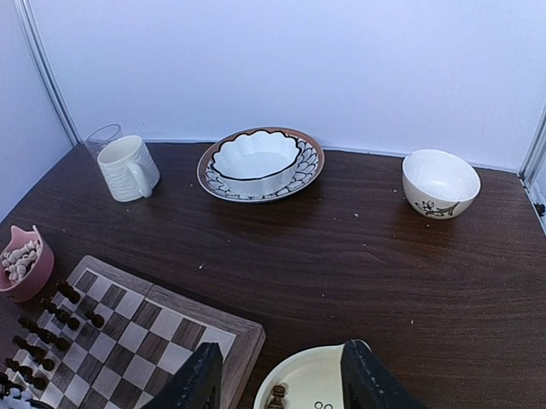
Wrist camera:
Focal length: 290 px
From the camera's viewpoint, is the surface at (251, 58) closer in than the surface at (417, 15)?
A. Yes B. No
B
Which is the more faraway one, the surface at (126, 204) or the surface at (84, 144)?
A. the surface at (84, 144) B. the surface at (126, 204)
A
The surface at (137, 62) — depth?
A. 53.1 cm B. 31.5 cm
A
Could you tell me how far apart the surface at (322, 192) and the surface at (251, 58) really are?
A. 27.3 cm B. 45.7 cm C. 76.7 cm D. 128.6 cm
A
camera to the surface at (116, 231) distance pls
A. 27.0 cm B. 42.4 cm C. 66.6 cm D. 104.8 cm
B
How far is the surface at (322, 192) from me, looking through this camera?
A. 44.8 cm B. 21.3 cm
A
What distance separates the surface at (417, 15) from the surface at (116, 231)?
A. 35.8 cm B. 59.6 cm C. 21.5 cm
B
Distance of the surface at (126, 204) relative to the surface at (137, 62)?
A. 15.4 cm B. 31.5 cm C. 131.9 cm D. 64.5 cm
B
